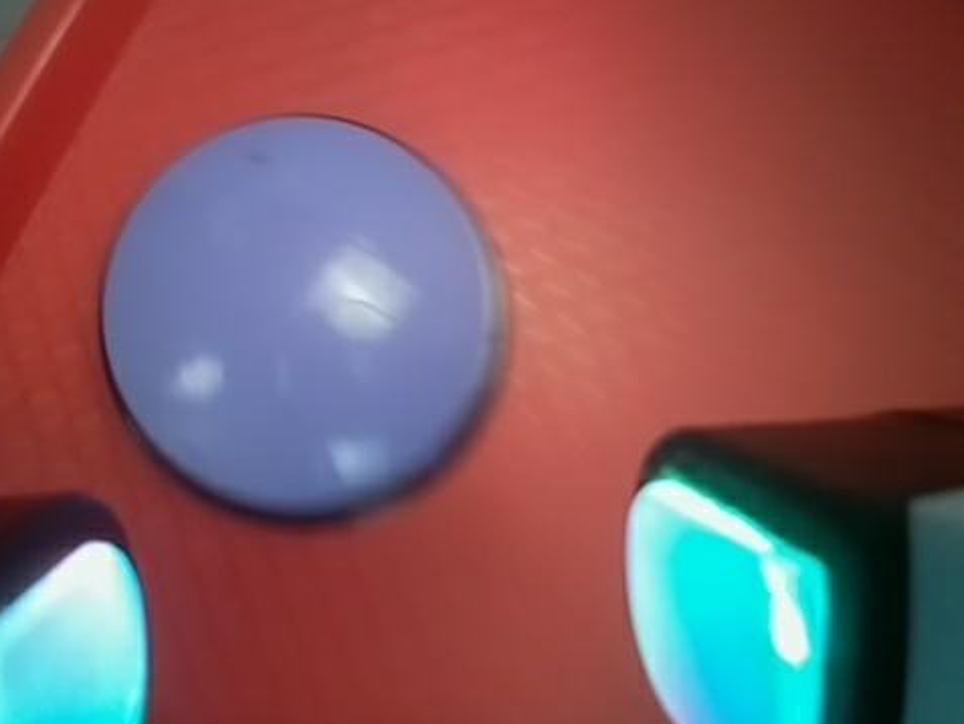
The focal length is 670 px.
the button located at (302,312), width Approximately 7.1 centimeters.
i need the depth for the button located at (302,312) I'd say 11.7 centimeters.
